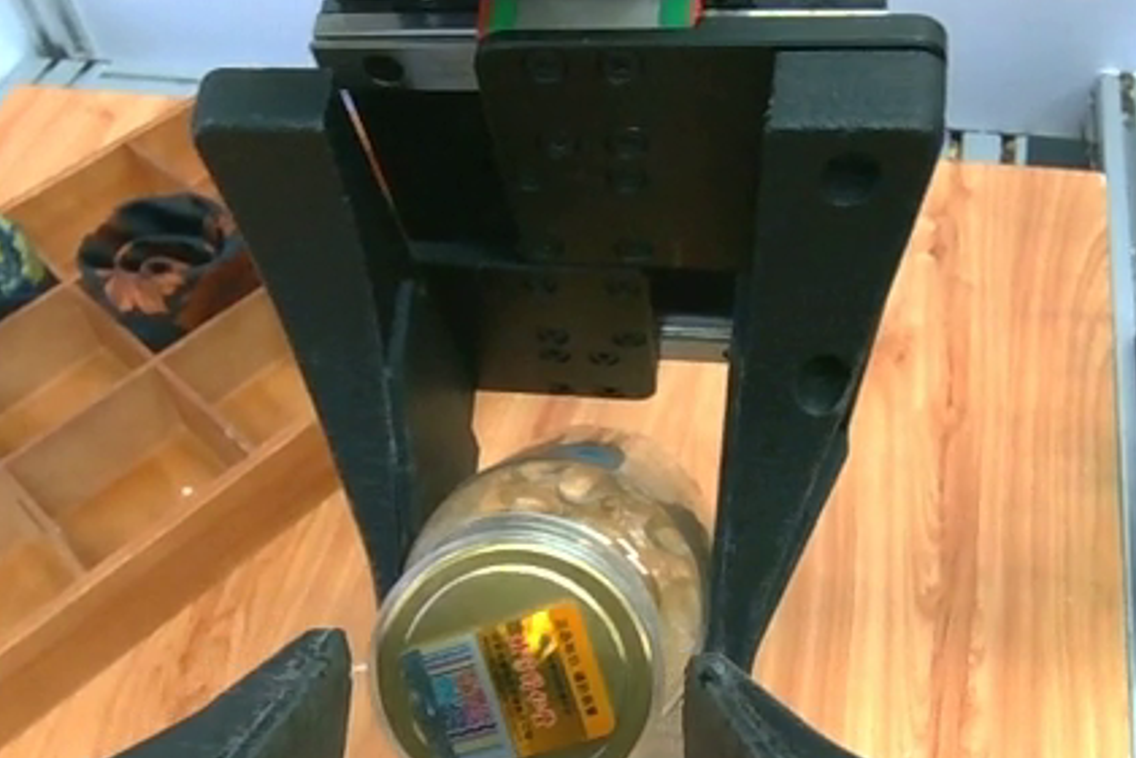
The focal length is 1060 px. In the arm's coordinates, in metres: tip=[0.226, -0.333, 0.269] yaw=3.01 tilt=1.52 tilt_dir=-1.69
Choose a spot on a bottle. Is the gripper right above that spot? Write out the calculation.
Bottle: pixel (539, 629)
Spot straight below the gripper: (511, 663)
Gap right in the picture ≈ 0.005 m
Gap up in the picture ≈ -0.002 m
Picture right, in the arm's axes = (cos(yaw), sin(yaw)) = (cos(3.01), sin(3.01)) = (-0.991, 0.131)
Picture up, in the arm's axes = (-sin(yaw), cos(yaw)) = (-0.131, -0.991)
Move = gap right × picture right + gap up × picture up = 0.005 × (-0.991, 0.131) + (-0.002) × (-0.131, -0.991) = (-0.005, 0.003) m
Goal = tip + move = (0.226, -0.333) + (-0.005, 0.003) = (0.221, -0.330) m
Length of the move = √((-0.005)² + 0.003²) = 0.006 m
Lined up (within 0.02 m)? 0.006 < 0.02, so yes
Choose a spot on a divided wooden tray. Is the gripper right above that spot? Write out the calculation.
Divided wooden tray: pixel (142, 469)
Spot straight below the gripper: (511, 663)
Gap right in the picture ≈ -0.221 m
Gap up in the picture ≈ 0.254 m
Picture right, in the arm's axes = (cos(yaw), sin(yaw)) = (cos(3.01), sin(3.01)) = (-0.991, 0.131)
Picture up, in the arm's axes = (-sin(yaw), cos(yaw)) = (-0.131, -0.991)
Move = gap right × picture right + gap up × picture up = -0.221 × (-0.991, 0.131) + 0.254 × (-0.131, -0.991) = (0.186, -0.281) m
Goal = tip + move = (0.226, -0.333) + (0.186, -0.281) = (0.412, -0.614) m
Length of the move = √(0.186² + (-0.281)²) = 0.337 m
Lined up (within 0.02 m)? 0.337 ≥ 0.02, so no
